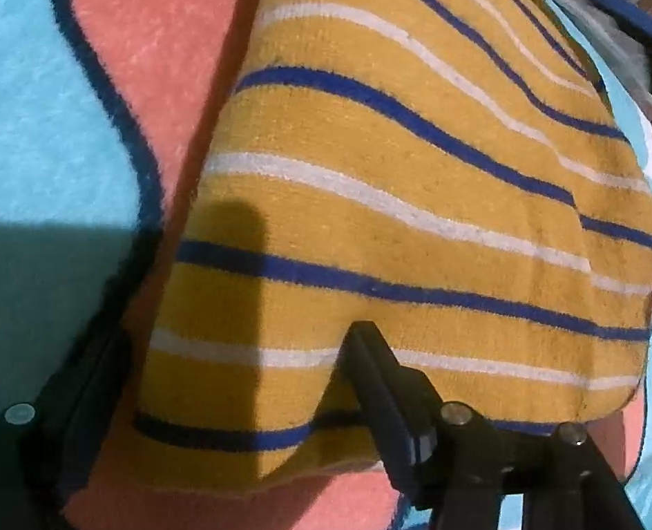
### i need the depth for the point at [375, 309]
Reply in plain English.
Somewhere near 115 millimeters.

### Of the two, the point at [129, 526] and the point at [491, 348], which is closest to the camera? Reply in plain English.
The point at [129, 526] is nearer.

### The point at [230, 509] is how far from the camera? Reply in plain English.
That's 119 millimeters.

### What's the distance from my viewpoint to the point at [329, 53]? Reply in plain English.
The depth is 100 millimeters.

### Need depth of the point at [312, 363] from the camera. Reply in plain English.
It's about 102 millimeters away.

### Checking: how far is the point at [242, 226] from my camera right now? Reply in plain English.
92 millimeters from the camera.

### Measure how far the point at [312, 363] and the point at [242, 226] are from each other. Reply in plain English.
Approximately 38 millimeters.

